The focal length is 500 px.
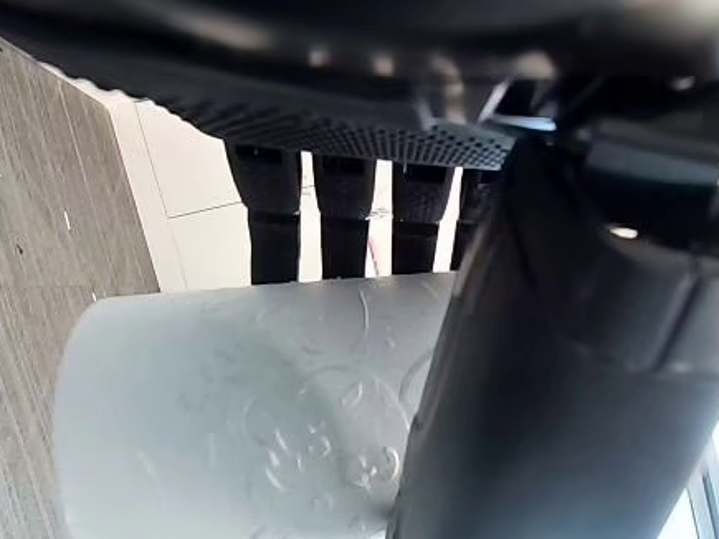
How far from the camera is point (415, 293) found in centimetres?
11.7

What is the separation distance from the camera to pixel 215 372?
4.23 inches

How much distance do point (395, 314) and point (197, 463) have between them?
48mm

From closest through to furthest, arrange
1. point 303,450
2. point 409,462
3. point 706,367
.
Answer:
point 706,367, point 409,462, point 303,450

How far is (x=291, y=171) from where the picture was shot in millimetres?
128

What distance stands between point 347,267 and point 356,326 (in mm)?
38

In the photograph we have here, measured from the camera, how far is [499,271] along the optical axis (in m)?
0.050

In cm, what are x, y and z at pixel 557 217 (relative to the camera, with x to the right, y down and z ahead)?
(1.9, -0.5, 4.5)

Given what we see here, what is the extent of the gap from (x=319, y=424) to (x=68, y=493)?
0.048 m

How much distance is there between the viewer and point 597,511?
0.170 ft

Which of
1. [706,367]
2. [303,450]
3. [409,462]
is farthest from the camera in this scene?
[303,450]

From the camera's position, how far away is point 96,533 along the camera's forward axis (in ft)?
0.332

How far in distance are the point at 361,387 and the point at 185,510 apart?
0.129ft

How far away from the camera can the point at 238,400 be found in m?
0.104

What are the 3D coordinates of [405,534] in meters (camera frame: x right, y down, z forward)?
(0.007, 0.038, 0.070)

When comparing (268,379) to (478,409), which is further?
(268,379)

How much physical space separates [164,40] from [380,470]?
0.256 ft

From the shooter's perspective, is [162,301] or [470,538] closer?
[470,538]

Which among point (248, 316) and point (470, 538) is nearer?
point (470, 538)

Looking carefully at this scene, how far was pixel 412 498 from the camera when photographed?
6.8cm

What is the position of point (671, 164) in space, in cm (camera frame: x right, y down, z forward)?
(3.0, -1.0, 4.6)

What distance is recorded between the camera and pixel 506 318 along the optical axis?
1.96 inches

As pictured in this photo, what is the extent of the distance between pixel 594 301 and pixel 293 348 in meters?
0.075
